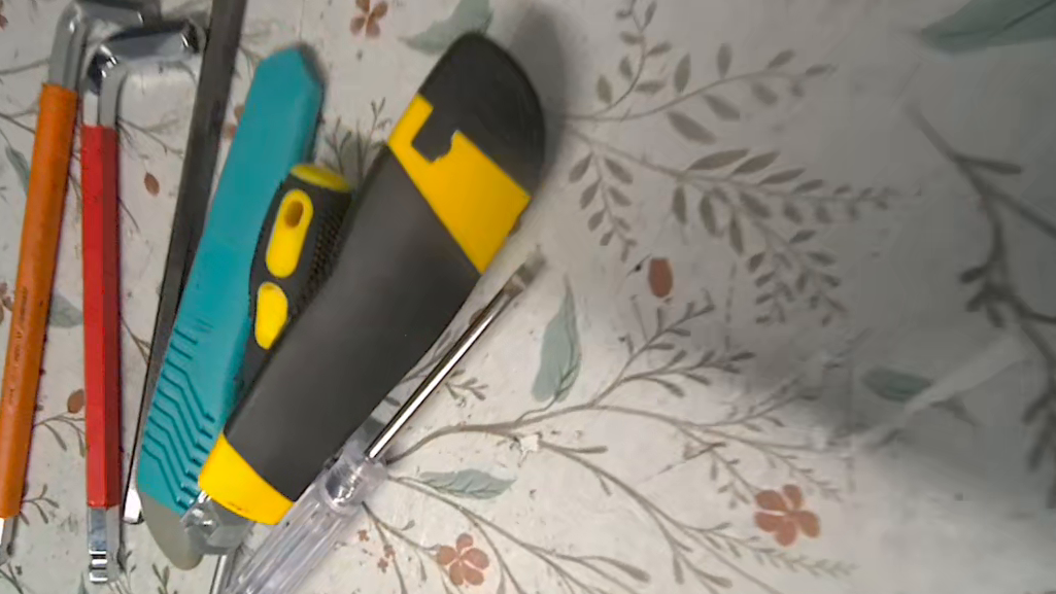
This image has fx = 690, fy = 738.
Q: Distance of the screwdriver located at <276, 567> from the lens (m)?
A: Depth: 0.216 m.
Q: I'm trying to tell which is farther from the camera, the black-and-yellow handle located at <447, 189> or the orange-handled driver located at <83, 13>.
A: The orange-handled driver is further away.
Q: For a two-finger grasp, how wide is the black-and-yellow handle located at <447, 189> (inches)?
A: About 1.3 in across.
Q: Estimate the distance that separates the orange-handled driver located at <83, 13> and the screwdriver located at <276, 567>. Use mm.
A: The distance is about 189 mm.
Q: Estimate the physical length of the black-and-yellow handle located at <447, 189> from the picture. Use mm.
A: Around 141 mm long.
